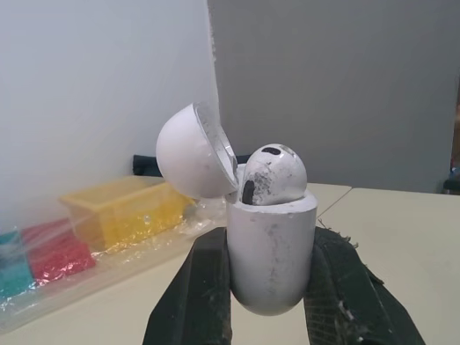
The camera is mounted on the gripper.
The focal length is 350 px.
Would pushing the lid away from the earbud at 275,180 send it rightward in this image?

no

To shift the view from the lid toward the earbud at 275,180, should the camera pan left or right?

right

